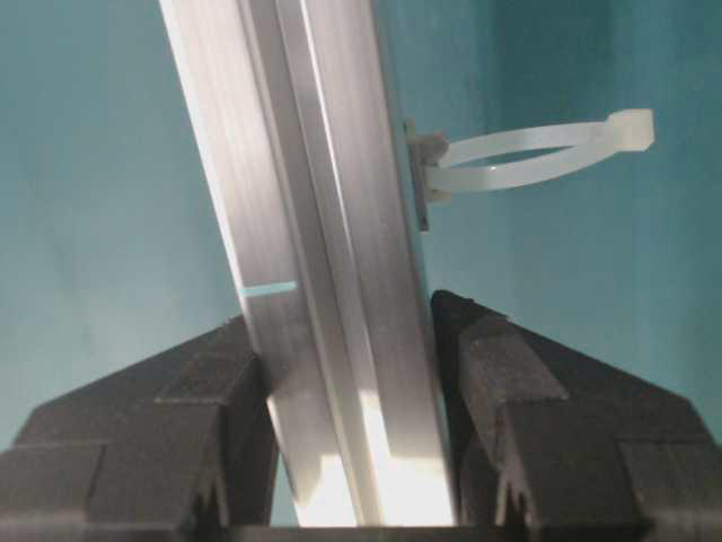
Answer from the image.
Prompt: Depth of the point at 326,253 from the viewer?
Response: 11.4 centimetres

Prompt: Estimate how far from the lens the rail near 306,202 is.
Response: 11.0 centimetres

